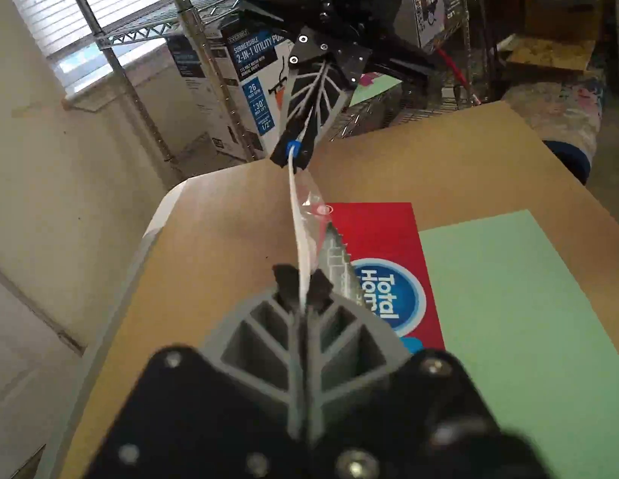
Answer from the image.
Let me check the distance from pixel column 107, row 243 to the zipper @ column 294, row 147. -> around 100.5 centimeters
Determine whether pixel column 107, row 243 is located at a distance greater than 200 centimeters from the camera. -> no
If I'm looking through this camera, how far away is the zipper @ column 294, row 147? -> around 22.9 centimeters
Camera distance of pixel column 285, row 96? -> around 23.3 centimeters
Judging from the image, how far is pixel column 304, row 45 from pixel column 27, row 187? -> around 92.5 centimeters
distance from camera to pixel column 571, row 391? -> around 20.6 centimeters
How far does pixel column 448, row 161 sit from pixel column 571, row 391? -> around 26.1 centimeters
